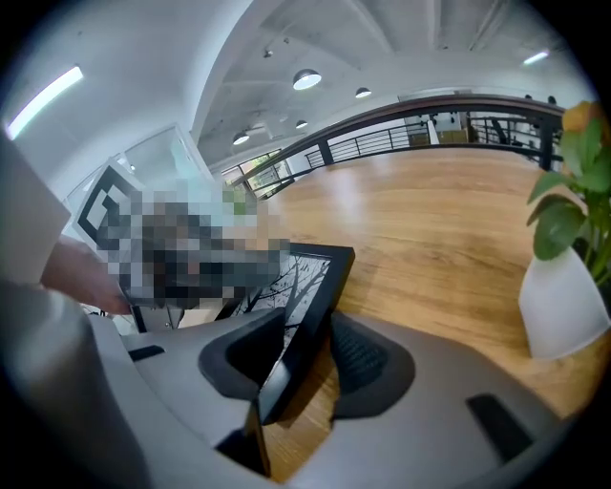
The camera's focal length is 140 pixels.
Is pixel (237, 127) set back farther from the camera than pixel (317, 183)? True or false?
true
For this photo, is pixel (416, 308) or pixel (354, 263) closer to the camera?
pixel (416, 308)
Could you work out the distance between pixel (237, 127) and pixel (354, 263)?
529.1 centimetres
